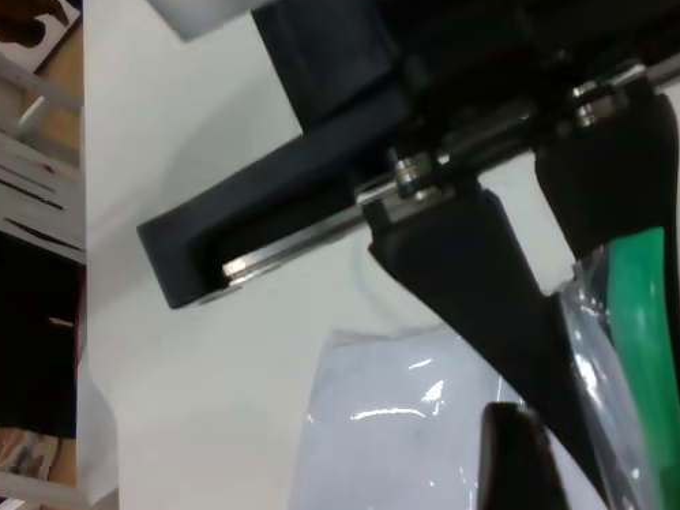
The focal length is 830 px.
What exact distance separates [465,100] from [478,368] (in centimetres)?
14.9

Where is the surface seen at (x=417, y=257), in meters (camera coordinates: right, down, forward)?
(0.014, 0.000, 0.147)

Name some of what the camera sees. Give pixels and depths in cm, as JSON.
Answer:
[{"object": "zipper", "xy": [646, 349], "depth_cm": 13.4}]

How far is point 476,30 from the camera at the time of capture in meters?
0.135

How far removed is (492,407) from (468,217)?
3.8 centimetres

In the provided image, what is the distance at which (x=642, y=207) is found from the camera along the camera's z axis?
0.465 ft

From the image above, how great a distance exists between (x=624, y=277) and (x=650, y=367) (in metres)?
0.015

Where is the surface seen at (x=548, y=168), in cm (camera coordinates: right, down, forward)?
(3.7, -1.6, 14.8)

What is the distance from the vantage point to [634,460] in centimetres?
13.6

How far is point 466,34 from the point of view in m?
0.135

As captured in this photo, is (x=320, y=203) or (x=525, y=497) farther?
(x=320, y=203)

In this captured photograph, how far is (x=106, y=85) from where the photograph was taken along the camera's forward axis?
0.559 metres

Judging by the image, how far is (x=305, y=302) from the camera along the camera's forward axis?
34.8 centimetres

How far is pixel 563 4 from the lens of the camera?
0.140 m

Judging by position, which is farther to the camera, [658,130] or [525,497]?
[658,130]

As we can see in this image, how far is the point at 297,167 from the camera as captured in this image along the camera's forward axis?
152 mm

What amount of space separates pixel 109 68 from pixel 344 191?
445 mm

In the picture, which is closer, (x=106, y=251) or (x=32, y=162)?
(x=106, y=251)
